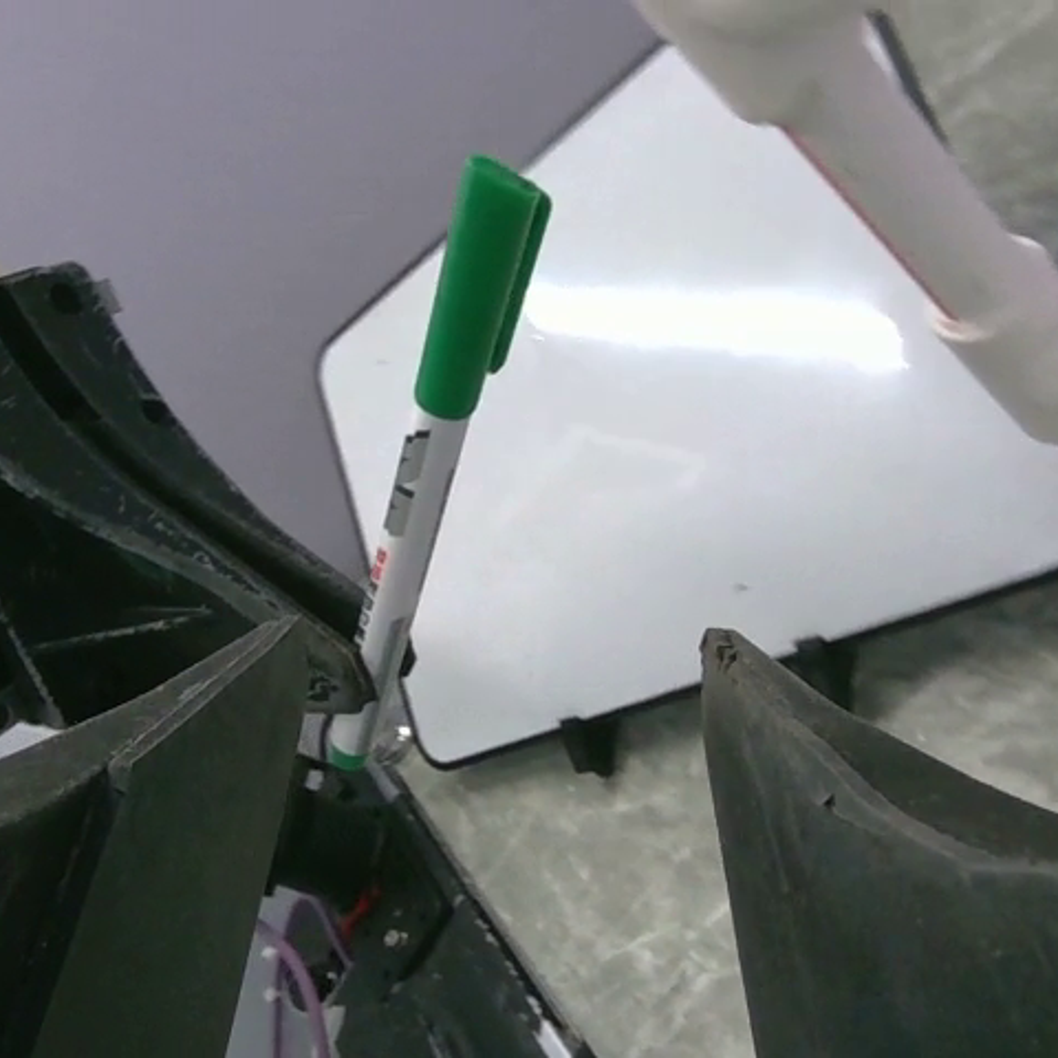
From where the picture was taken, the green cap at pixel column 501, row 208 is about 5.4in away.
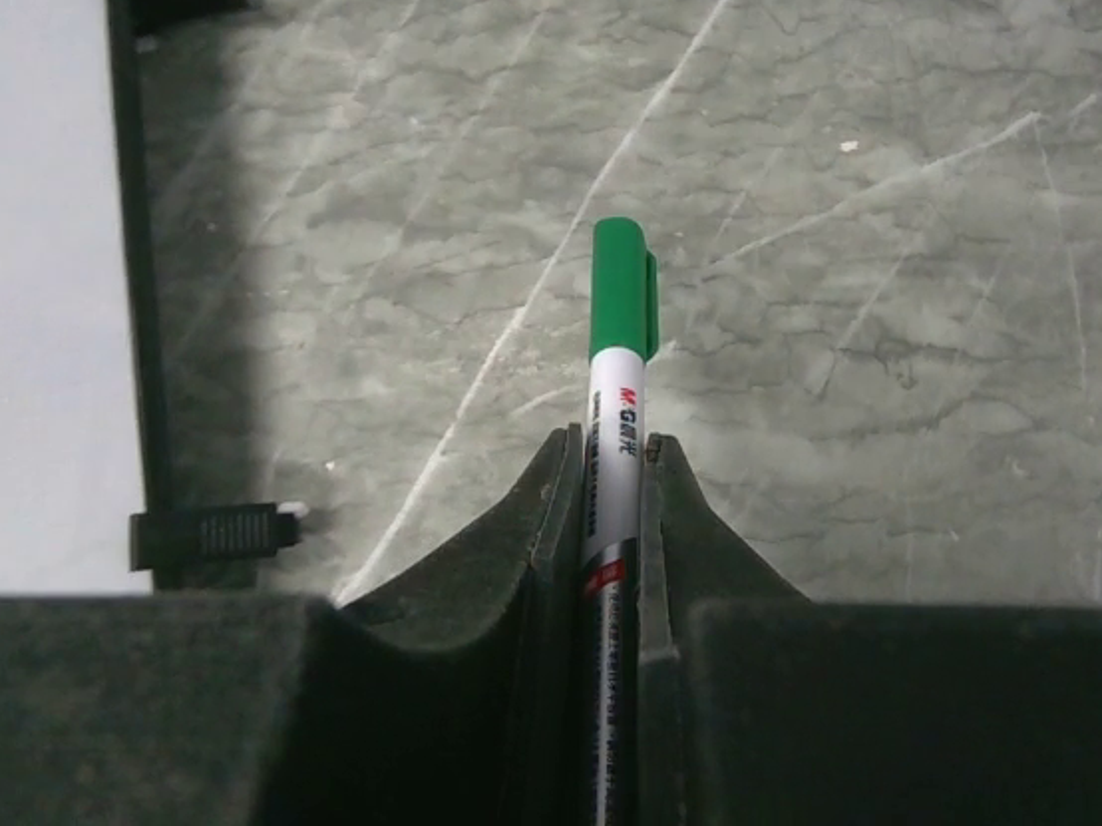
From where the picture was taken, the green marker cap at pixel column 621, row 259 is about 7.1in away.
